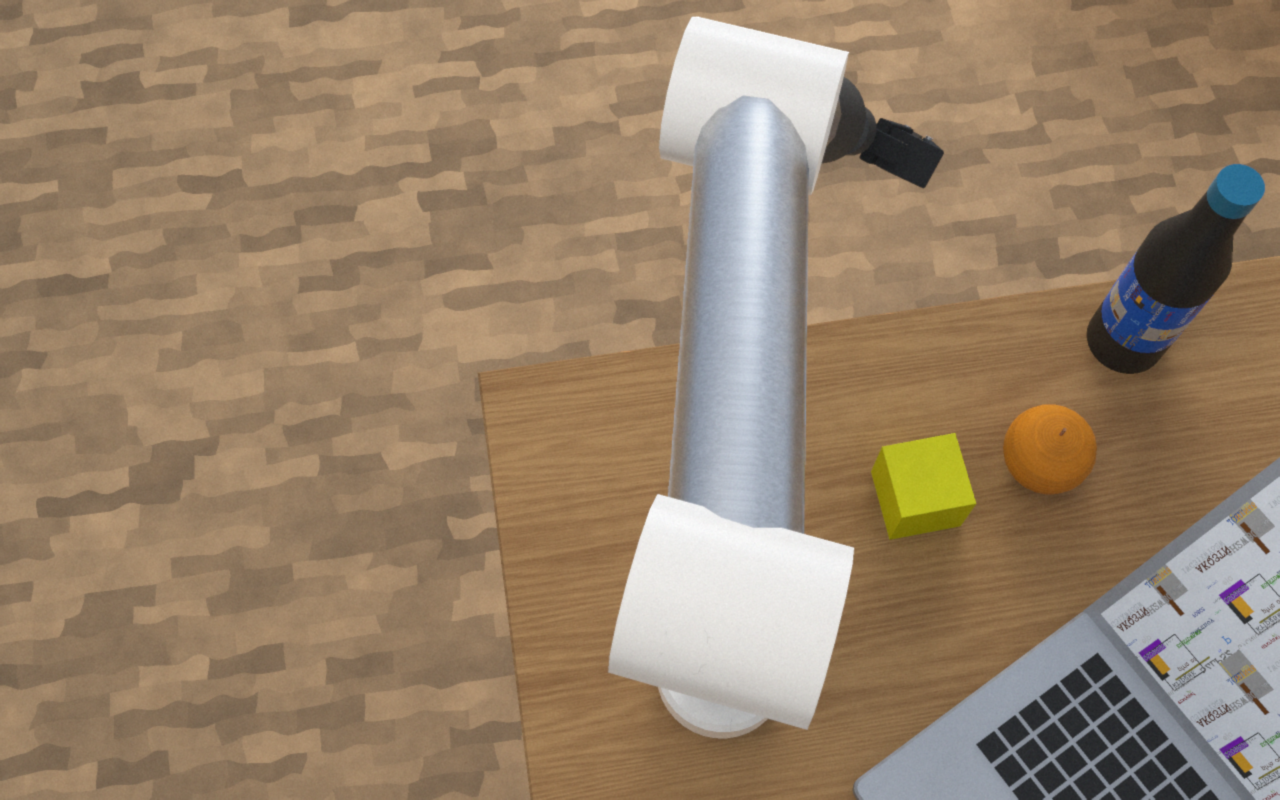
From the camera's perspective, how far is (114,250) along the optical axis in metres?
2.00

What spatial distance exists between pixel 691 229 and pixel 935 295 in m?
1.40

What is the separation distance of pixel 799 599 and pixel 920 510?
51.9 centimetres

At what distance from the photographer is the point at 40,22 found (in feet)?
7.04

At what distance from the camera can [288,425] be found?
1895 millimetres

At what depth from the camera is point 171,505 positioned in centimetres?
185.3

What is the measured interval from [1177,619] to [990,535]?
144mm

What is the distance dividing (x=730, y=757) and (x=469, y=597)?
87.1cm

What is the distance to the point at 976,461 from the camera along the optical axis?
1.06 meters

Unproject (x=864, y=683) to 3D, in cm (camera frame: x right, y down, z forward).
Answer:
(15.9, 20.1, 99.9)

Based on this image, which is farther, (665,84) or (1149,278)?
(665,84)

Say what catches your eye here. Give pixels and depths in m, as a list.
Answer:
- block (922,486): 0.997 m

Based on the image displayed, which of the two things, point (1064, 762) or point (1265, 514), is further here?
point (1064, 762)

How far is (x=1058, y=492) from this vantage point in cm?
102.3

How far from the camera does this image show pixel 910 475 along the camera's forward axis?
100.1 centimetres

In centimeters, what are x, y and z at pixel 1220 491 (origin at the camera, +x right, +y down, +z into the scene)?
(43.3, 6.8, 105.2)

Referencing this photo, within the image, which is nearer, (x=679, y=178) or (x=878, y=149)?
(x=878, y=149)

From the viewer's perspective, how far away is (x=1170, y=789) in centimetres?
95.8
